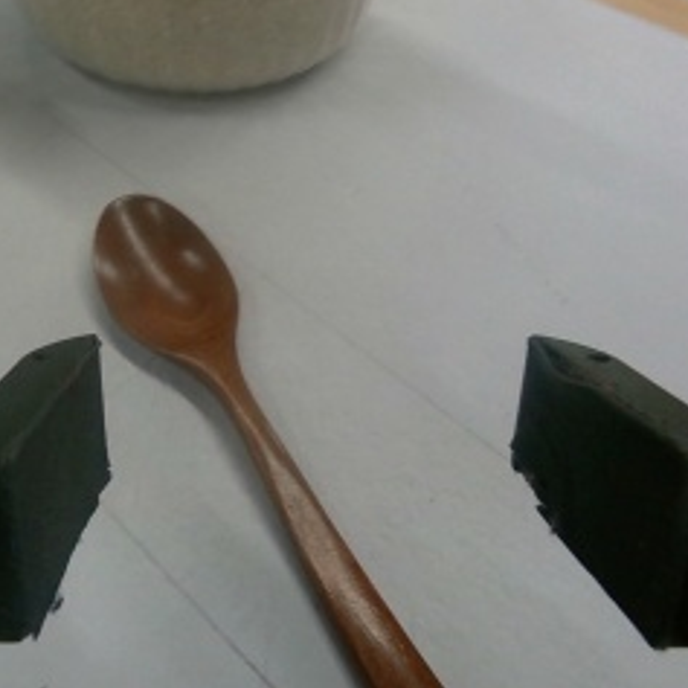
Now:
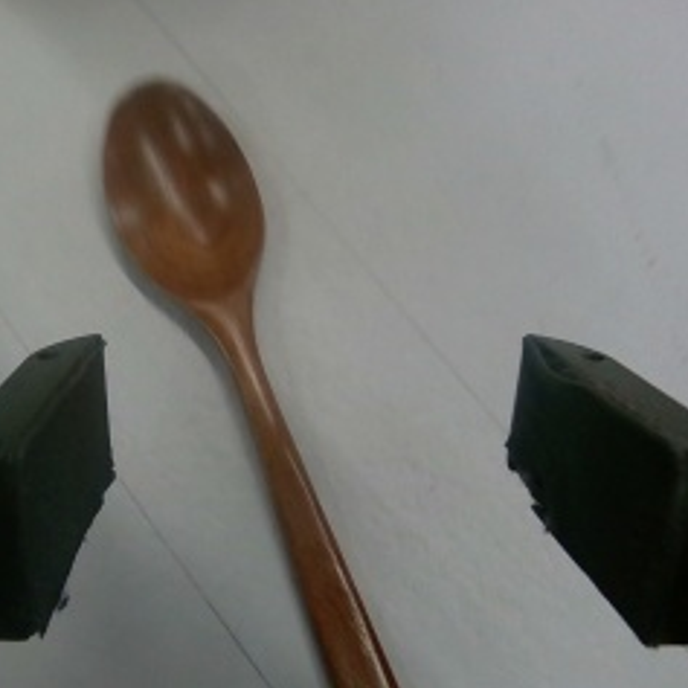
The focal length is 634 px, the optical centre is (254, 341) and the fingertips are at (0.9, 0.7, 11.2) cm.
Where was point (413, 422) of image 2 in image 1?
[401, 443]
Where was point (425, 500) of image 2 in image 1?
[428, 512]
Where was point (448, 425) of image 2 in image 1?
[434, 444]
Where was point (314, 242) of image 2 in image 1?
[282, 306]
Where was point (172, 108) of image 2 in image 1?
[152, 203]
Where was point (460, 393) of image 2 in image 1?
[437, 416]
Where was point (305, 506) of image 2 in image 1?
[314, 522]
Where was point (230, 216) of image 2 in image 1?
[208, 282]
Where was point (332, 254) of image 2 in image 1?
[299, 314]
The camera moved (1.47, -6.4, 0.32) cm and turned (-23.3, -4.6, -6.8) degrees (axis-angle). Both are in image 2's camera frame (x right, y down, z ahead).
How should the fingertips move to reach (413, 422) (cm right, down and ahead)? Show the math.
Match in image 1: (401, 443)
Lens distortion: small
Corrected for the turn = (401, 443) rotated by (23.3, 4.6, 6.8) degrees = (461, 202)
Disparity in y = 202 − 422 = -220 px
Pixels from centre = 202 − 341 = -139 px
Depth = (focal length × move down − pixels from centre × move ahead) / disparity = (634 × (-6.4) − (-139) × 0.32) / (-220) = (-4057.6 − (-44.48)) / (-220) = -4013.12 / (-220) = 18.2 cm
Right of the camera = (x − centre x) × depth / focal length = (413 − 254) × 18.2 / 634 = 4.6 cm
Down from the camera = (y − centre y) × depth / focal length = (422 − 341) × 18.2 / 634 = 2.3 cm
Offset = (right, down, depth) − fingertips = (4.6, 2.3, 18.2) − (0.9, 0.7, 11.2) = (3.7, 1.6, 7.0) cm
Would the fingertips close on that exact spot? no
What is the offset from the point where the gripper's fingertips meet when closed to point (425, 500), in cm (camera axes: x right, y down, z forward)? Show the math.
Match in image 1: (428, 512)
Lens distortion: small
Corrected for the turn = (428, 512) rotated by (23.3, 4.6, 6.8) degrees = (472, 273)
Disparity in y = 273 − 500 = -227 px
Pixels from centre = 273 − 341 = -68 px
Depth = (focal length × move down − pixels from centre × move ahead) / disparity = (634 × (-6.4) − (-68) × 0.32) / (-227) = (-4057.6 − (-21.76)) / (-227) = -4035.84 / (-227) = 17.8 cm
Right of the camera = (x − centre x) × depth / focal length = (425 − 254) × 17.8 / 634 = 4.8 cm
Down from the camera = (y − centre y) × depth / focal length = (500 − 341) × 17.8 / 634 = 4.5 cm
Offset = (right, down, depth) − fingertips = (4.8, 4.5, 17.8) − (0.9, 0.7, 11.2) = (3.9, 3.8, 6.6) cm
Would the fingertips close on that exact spot? no
